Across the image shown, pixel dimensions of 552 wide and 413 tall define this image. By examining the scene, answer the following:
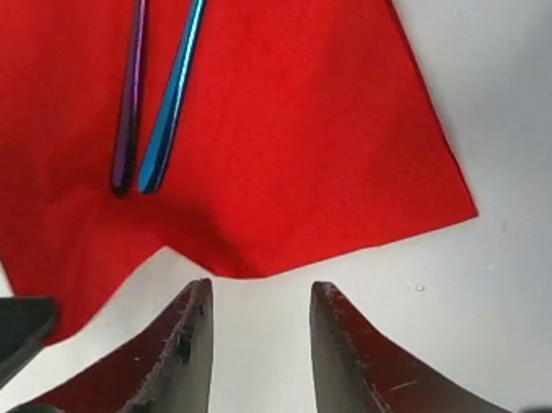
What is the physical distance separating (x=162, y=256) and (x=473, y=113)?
142mm

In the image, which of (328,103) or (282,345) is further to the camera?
(282,345)

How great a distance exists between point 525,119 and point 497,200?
2.4 cm

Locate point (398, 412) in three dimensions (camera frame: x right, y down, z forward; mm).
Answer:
(14, 24, 74)

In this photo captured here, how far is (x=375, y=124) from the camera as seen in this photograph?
0.618 ft

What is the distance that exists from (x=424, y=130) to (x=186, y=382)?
11.1cm

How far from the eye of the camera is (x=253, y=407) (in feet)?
0.854

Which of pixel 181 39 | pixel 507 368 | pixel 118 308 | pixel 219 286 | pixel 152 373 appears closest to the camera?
pixel 152 373

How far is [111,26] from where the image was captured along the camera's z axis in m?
0.237

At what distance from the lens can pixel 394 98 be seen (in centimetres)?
18.3

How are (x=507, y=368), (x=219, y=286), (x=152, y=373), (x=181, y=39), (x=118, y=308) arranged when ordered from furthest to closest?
(x=118, y=308)
(x=219, y=286)
(x=181, y=39)
(x=507, y=368)
(x=152, y=373)

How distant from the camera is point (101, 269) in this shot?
28.4 cm

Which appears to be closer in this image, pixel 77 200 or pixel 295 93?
pixel 295 93

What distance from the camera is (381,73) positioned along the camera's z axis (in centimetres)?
18.3

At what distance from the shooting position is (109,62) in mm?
243

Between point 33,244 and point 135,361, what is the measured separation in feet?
0.782

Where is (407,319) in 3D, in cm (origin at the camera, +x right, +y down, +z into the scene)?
(4.2, 3.6, 20.4)

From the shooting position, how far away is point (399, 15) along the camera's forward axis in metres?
0.176

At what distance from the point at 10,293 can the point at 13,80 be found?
127 mm

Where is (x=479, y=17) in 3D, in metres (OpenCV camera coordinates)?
(0.052, -0.048, 0.164)

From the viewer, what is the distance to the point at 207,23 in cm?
21.1

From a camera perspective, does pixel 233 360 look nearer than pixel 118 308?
Yes

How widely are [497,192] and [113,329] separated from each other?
0.196 metres
